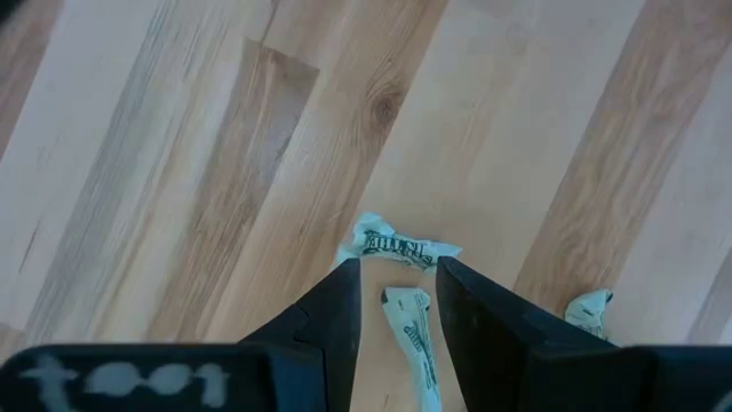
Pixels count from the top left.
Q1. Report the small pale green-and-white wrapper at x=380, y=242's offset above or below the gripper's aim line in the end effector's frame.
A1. Down 2.0 centimeters

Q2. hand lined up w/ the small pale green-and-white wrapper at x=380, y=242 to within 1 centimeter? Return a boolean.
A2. False

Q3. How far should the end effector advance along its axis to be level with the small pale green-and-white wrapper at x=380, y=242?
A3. Approx. 6.6 centimeters

